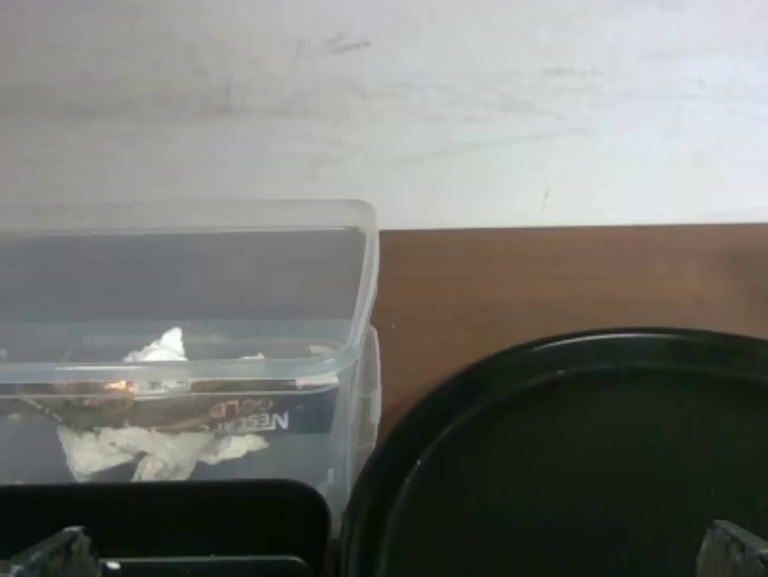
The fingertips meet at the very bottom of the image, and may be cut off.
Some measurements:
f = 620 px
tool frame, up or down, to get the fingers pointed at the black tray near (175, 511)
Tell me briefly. The gripper should go down.
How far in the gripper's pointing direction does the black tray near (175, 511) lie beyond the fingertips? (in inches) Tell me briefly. Roughly 5.7 inches.
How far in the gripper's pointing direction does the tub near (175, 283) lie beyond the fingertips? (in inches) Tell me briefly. Roughly 12.9 inches.
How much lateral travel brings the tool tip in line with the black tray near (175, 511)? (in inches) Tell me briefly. It comes to 4.1 inches to the left.
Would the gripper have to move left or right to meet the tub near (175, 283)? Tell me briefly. Left, that's it.
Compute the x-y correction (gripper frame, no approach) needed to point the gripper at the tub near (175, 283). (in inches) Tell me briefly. You'd move 6.2 inches to the left and 3.1 inches down.
